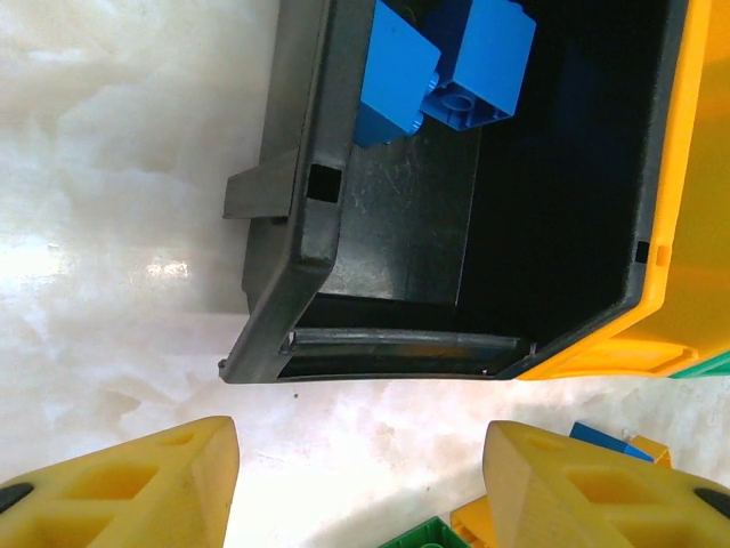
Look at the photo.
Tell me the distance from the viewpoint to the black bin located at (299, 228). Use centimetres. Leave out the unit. 8.9
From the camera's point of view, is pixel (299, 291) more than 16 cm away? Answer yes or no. no
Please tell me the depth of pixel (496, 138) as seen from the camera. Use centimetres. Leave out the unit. 19.7
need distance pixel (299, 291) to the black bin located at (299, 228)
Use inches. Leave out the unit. 0.6
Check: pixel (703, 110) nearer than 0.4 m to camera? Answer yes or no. yes
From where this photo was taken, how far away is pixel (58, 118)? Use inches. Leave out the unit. 5.2
